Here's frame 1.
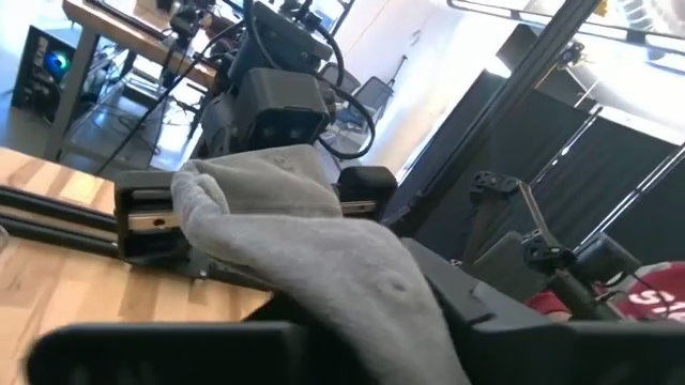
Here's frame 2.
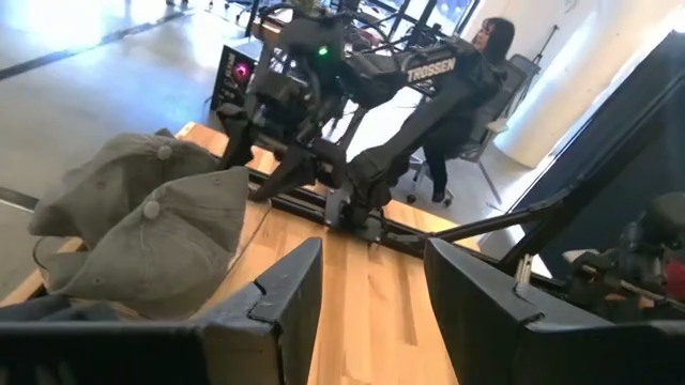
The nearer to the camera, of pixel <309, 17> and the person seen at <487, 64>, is pixel <309, 17>.
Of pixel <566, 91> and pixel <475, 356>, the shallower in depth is pixel <475, 356>.
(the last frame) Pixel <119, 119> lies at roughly 2.1 metres from the camera.
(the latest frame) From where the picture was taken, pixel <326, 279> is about 0.6 metres away.
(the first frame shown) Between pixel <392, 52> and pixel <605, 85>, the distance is 2.3 metres.
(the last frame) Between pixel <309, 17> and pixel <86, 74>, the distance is 2.6 metres.
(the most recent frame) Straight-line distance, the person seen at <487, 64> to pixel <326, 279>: 0.4 metres.
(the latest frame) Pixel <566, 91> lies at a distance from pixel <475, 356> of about 4.5 metres.
